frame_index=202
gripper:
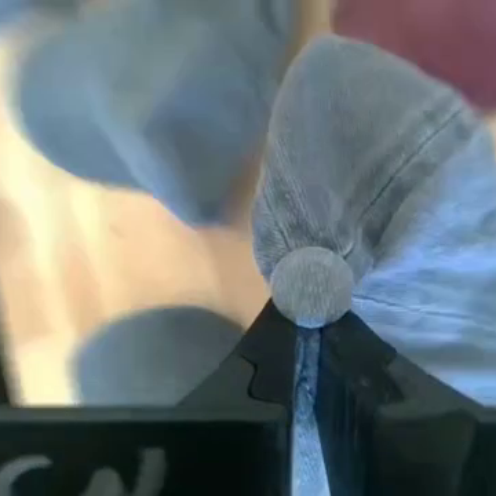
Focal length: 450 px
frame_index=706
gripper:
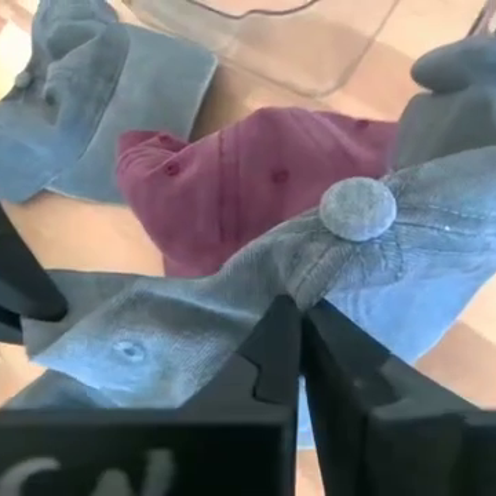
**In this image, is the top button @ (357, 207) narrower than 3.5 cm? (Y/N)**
Y.

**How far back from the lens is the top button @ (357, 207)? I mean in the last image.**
11.2 cm.

